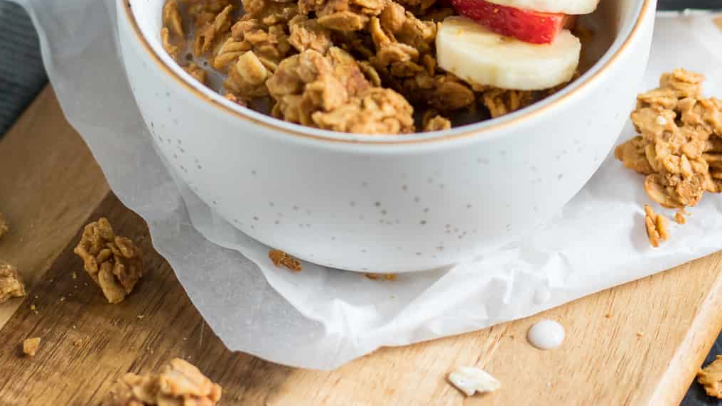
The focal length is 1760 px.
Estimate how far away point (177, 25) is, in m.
0.392
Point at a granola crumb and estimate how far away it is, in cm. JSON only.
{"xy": [685, 142], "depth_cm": 40.0}
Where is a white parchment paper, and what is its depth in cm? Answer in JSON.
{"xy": [414, 298], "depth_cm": 37.8}
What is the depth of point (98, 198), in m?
0.409
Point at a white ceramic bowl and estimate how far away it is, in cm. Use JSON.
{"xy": [357, 168], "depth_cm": 34.1}
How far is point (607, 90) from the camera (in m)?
0.353
